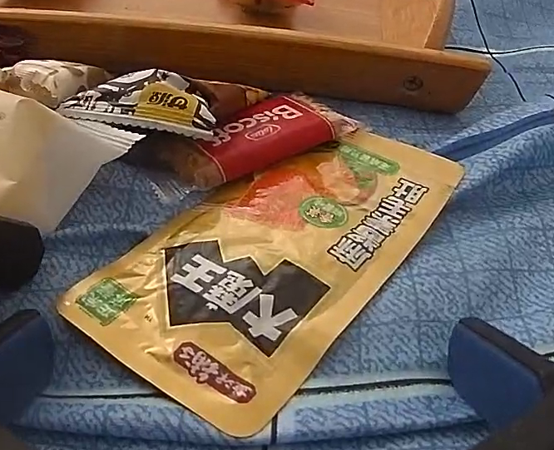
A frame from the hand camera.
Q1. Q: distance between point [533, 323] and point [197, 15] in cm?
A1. Around 22.0 centimeters

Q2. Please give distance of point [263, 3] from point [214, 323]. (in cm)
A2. Around 18.9 centimeters

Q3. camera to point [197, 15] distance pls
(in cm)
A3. Around 29.8 centimeters

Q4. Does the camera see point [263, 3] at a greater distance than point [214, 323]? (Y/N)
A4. Y

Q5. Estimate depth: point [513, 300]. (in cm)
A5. Around 17.1 centimeters

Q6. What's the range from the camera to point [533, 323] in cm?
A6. Around 16.3 centimeters

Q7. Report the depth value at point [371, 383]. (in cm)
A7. Around 14.9 centimeters

